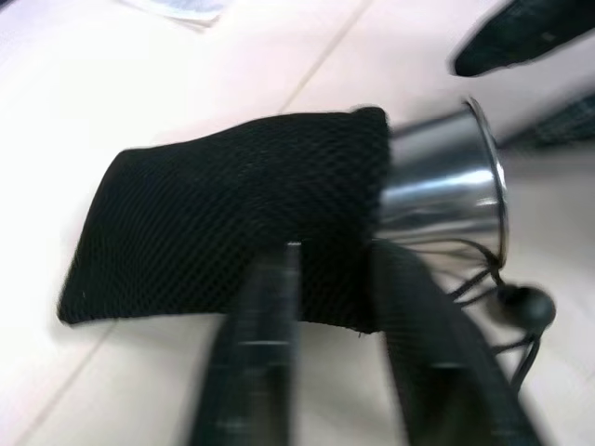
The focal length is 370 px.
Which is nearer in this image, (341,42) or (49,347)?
(49,347)

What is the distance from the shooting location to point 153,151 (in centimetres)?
17.5

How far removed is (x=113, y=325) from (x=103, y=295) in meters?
0.020

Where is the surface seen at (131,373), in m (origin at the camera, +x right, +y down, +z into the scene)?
(-0.069, 0.062, 0.150)

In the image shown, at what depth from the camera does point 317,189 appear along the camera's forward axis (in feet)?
0.338

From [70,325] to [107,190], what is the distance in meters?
0.063

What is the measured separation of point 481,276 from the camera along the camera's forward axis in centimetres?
13.0

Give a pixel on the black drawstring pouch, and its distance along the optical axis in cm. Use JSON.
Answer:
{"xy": [232, 232], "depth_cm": 11.7}

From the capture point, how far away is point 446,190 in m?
0.103

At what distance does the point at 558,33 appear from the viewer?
0.436ft

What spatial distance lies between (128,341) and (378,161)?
0.130 m

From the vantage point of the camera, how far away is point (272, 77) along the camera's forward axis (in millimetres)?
230

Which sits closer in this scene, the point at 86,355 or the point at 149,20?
the point at 86,355

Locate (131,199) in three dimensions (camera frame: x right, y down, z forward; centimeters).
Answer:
(-7.2, -1.1, 15.8)

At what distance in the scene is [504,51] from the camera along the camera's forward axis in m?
0.138

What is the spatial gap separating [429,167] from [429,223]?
16 mm

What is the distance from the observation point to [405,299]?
0.071 meters

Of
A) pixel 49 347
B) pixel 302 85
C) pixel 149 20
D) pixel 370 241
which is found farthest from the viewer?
pixel 149 20
